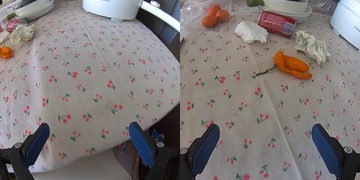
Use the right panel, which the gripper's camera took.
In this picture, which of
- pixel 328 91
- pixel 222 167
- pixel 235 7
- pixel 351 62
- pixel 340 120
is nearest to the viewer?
pixel 222 167

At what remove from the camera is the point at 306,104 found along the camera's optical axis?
0.624 ft

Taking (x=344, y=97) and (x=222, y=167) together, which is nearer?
(x=222, y=167)

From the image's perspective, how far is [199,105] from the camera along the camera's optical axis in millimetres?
153

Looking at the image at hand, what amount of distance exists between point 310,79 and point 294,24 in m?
0.132

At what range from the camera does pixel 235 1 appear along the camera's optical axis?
0.312m

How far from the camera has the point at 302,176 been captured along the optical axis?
5.12 inches

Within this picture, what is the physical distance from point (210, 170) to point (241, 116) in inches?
3.42

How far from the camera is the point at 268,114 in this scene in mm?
169

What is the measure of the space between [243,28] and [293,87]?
0.156 m

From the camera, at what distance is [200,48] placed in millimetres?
207

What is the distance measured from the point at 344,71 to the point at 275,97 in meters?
0.195

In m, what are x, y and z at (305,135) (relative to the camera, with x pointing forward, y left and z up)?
(0.163, -0.052, -0.066)

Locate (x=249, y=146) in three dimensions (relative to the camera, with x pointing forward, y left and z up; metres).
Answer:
(0.141, 0.026, -0.072)

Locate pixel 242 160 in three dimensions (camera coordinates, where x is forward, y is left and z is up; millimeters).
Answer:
(130, 34, -88)

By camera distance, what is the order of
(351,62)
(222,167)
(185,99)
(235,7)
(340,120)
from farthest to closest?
(235,7) → (351,62) → (340,120) → (185,99) → (222,167)

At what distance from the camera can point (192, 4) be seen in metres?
0.186

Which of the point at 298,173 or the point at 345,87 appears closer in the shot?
the point at 298,173

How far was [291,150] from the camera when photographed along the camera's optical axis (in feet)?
0.486

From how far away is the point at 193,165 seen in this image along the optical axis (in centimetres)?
5.4

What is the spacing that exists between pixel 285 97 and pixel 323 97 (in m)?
0.075

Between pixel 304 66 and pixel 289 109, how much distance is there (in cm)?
8.5
